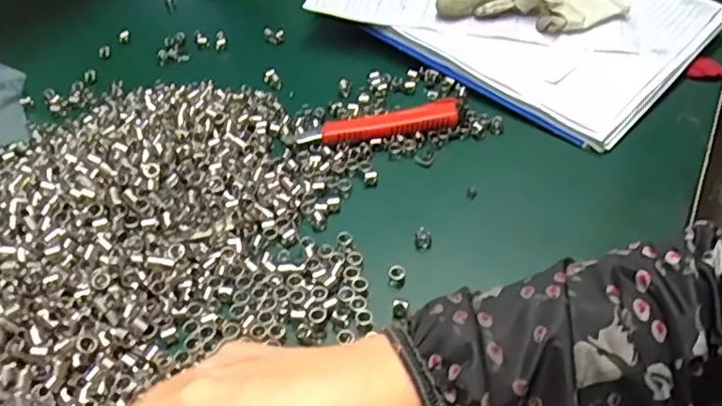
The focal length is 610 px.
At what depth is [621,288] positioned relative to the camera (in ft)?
0.884

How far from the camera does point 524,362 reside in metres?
0.255

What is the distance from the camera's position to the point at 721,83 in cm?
50.7

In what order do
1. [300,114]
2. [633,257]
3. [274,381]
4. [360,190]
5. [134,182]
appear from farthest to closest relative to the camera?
1. [300,114]
2. [360,190]
3. [134,182]
4. [633,257]
5. [274,381]

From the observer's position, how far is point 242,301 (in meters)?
0.366

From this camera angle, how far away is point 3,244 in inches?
14.09

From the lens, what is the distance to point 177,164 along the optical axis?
414mm

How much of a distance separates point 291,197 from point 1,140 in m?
0.264

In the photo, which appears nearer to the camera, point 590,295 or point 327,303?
point 590,295

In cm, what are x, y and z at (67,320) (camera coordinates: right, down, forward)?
(-16.1, 6.5, 33.5)

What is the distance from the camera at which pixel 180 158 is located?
16.48 inches

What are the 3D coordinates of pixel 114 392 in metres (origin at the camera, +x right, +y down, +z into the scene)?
(-0.132, 0.102, 0.327)

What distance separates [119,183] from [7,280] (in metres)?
0.085

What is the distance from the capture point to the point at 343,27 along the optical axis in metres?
0.576

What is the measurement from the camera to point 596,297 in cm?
26.8

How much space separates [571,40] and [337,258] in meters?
0.297

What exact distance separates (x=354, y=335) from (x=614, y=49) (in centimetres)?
34.3

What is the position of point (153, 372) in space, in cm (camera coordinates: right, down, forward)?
(-11.4, 9.3, 33.5)

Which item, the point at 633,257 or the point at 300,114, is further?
the point at 300,114

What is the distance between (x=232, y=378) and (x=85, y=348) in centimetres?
12.1

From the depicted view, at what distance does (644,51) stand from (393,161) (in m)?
0.237

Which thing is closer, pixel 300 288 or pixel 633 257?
pixel 633 257

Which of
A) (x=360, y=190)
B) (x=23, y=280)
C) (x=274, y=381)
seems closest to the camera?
(x=274, y=381)
